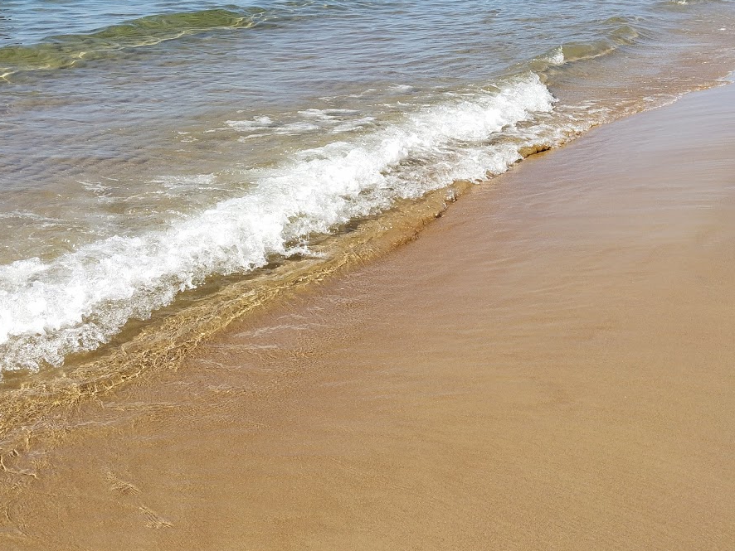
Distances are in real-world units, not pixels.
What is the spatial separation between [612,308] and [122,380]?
7.96 feet

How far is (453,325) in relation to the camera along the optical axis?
4056 millimetres

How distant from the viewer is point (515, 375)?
3508 millimetres

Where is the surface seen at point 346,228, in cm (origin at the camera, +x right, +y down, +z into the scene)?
(-15, -34, 557)

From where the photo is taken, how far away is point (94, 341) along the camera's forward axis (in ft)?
13.1

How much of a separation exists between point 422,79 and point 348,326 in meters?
6.73

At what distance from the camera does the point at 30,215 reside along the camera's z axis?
5.57 metres

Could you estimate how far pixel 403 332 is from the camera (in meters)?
4.04

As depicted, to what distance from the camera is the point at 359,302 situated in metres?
4.45

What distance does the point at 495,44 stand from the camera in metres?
12.8

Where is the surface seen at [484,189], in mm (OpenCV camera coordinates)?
(958, -711, 6462)

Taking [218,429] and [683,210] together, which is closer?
[218,429]

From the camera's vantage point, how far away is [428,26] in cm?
1477

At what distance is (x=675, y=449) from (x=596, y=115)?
252 inches

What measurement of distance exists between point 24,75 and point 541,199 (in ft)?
25.0

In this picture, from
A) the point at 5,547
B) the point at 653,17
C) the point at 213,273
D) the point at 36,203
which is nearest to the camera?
the point at 5,547

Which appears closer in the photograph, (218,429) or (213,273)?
(218,429)

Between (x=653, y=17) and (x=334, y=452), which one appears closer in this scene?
(x=334, y=452)

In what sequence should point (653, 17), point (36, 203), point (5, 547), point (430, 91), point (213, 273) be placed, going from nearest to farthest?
point (5, 547) → point (213, 273) → point (36, 203) → point (430, 91) → point (653, 17)

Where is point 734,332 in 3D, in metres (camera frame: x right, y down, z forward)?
(1.70, 0.26, 3.67)

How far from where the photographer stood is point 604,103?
30.3 feet

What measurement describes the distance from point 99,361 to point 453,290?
194 cm

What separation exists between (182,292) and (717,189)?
373cm
